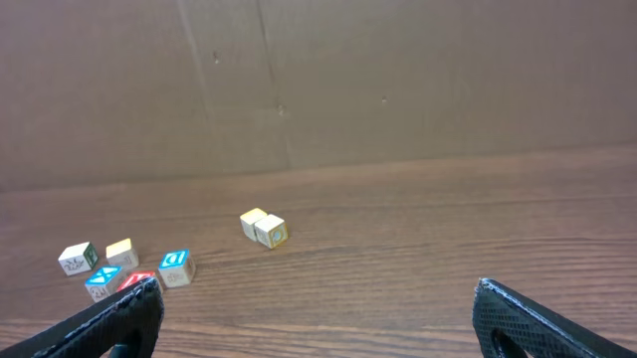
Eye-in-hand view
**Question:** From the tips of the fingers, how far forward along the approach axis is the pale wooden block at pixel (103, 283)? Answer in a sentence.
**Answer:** For the fingertips to be even with the pale wooden block at pixel (103, 283), the arm must advance 21 centimetres.

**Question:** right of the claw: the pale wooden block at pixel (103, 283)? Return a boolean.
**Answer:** False

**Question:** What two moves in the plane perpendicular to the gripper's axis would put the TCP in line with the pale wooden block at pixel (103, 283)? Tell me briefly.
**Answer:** Move 25 centimetres to the left and 19 centimetres down.

